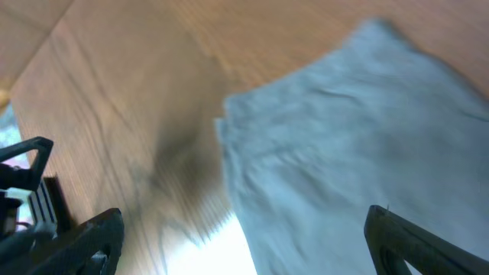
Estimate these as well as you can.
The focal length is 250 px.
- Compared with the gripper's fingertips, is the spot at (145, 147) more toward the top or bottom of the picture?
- Top
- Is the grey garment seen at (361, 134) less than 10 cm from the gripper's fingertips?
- No
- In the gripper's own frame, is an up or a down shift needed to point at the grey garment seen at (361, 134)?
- Down
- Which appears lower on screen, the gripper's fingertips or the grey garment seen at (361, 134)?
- The gripper's fingertips
